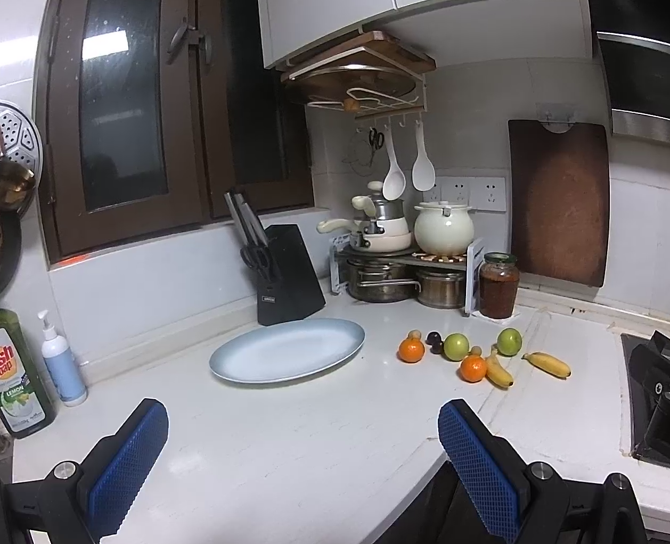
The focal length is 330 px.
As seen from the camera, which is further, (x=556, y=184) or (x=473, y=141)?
(x=473, y=141)

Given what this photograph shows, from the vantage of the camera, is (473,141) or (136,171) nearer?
(136,171)

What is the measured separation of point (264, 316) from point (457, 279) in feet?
1.58

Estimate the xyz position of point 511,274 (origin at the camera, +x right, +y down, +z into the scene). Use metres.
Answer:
(0.407, -0.003, 0.680)

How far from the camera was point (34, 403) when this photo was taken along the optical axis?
0.34 meters

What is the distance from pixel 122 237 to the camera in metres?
0.59

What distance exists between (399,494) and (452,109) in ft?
2.96

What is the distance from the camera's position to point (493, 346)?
0.59 metres

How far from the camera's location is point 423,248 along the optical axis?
0.82 metres

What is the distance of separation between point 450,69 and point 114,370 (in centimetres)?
113.1

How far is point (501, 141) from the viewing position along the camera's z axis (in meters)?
0.73

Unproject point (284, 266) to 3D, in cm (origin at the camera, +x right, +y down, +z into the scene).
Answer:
(-11.2, -1.3, 72.8)

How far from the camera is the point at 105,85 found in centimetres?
50.2

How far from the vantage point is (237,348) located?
630mm

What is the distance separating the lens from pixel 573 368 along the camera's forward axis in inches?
18.51

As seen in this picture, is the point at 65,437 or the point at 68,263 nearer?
the point at 65,437

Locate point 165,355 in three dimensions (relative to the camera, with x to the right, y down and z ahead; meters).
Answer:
(-0.368, 0.177, 0.630)

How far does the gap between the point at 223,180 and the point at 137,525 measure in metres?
0.76

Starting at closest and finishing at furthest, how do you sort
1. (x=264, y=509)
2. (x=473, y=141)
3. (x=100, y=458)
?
(x=100, y=458) → (x=264, y=509) → (x=473, y=141)

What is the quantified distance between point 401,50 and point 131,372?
899 millimetres

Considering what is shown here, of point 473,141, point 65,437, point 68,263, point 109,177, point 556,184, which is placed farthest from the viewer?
point 473,141

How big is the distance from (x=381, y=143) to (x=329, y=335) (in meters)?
0.55

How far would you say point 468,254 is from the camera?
694 mm
